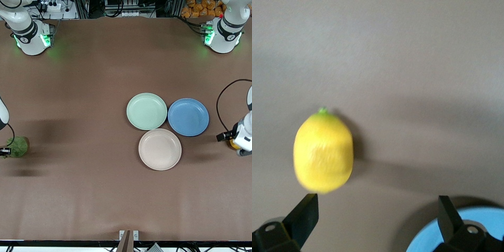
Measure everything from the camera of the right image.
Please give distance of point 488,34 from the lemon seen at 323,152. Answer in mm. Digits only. 214
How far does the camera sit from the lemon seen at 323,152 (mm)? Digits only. 195
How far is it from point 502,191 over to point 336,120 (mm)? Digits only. 224
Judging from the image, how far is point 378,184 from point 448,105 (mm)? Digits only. 132
